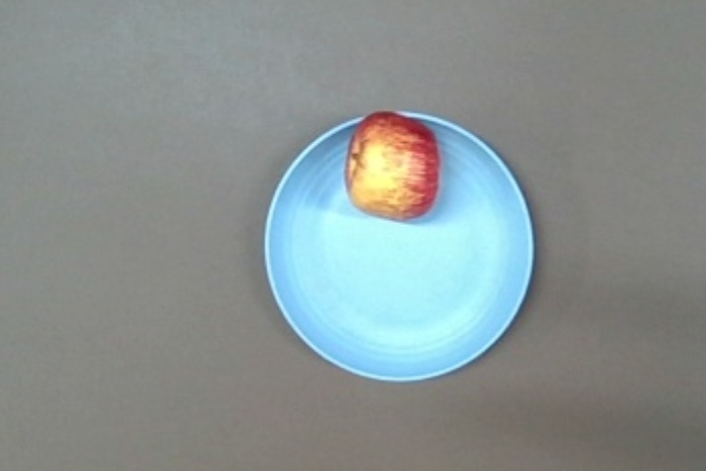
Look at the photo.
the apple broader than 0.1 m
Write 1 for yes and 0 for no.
0

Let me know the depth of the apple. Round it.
About 0.54 m

